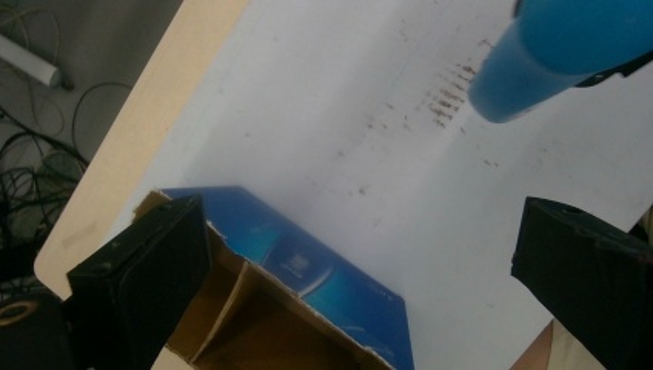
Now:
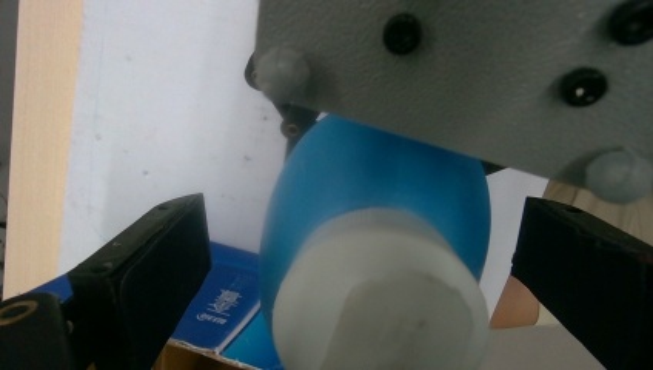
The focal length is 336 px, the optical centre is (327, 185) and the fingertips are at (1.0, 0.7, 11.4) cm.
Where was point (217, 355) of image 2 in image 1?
[298, 298]
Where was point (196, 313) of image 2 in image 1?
[279, 262]
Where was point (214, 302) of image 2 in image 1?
[291, 260]
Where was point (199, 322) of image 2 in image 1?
[282, 269]
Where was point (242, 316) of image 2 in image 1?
[315, 278]
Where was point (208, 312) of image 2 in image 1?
[288, 264]
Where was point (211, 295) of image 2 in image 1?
[288, 254]
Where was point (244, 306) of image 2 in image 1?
[313, 272]
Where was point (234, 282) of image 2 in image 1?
[303, 253]
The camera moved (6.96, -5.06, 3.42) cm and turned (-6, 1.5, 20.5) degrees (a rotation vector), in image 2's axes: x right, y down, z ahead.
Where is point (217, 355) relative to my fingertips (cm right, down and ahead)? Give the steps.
In image 1: (298, 298)
Lens distortion: small
Without the rotation = (298, 298) rotated by (6, -1.5, -20.5) degrees = (324, 265)
Shift in x = 324 - 217 = 107 px
Pixels from centre = 324 - 327 = -3 px
Depth = (focal length * move right - pixels from centre * move ahead) / shift = (336 * 6.96 - (-3) * 3.42) / 107 = (2338.56 - (-10.26)) / 107 = 2348.82 / 107 = 22.0 cm
Right of the camera = (x - centre x) * depth / focal length = (217 - 327) * 22.0 / 336 = -7.2 cm
Down from the camera = (y - centre y) * depth / focal length = (355 - 185) * 22.0 / 336 = 11.1 cm
From the fingertips = (right, down, depth) - fingertips = (-7.2, 11.1, 22.0) - (1.0, 0.7, 11.4) = (-8.2, 10.4, 10.6) cm
Would the fingertips close on that exact spot? no
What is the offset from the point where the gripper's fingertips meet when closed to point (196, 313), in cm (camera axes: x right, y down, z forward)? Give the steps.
In image 1: (279, 262)
Lens distortion: small
Without the rotation = (279, 262) rotated by (6, -1.5, -20.5) degrees = (295, 240)
Shift in x = 295 - 196 = 99 px
Pixels from centre = 295 - 327 = -32 px
Depth = (focal length * move right - pixels from centre * move ahead) / shift = (336 * 6.96 - (-32) * 3.42) / 99 = (2338.56 - (-109.44)) / 99 = 2448 / 99 = 24.7 cm
Right of the camera = (x - centre x) * depth / focal length = (196 - 327) * 24.7 / 336 = -9.6 cm
Down from the camera = (y - centre y) * depth / focal length = (313 - 185) * 24.7 / 336 = 9.4 cm
From the fingertips = (right, down, depth) - fingertips = (-9.6, 9.4, 24.7) - (1.0, 0.7, 11.4) = (-10.6, 8.7, 13.3) cm
Would the fingertips close on that exact spot? no
